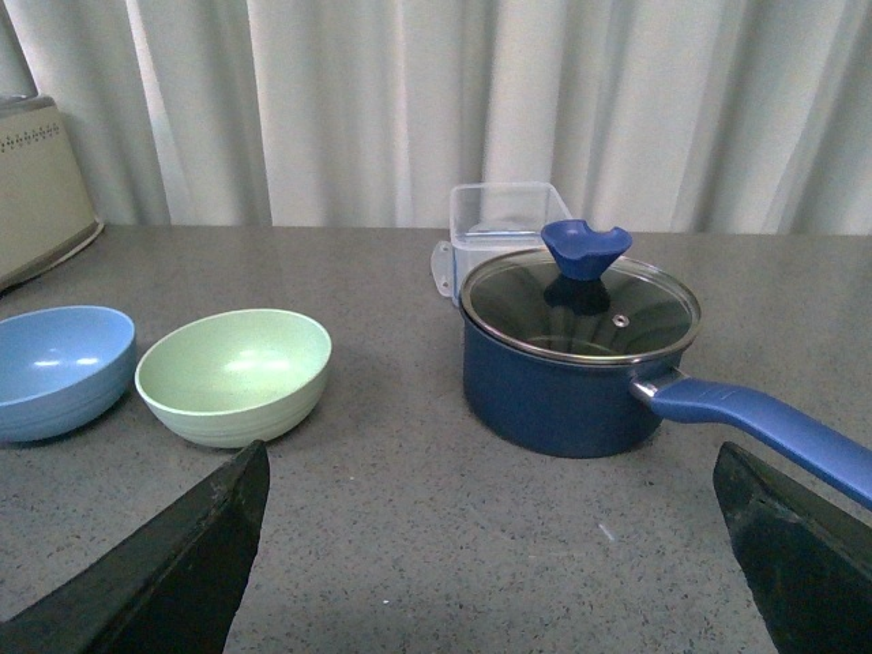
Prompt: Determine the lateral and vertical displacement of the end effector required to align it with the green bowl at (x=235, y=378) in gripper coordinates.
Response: Shift 171 millimeters left and 179 millimeters down.

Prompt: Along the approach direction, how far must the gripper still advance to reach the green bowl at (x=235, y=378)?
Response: Approximately 282 millimeters.

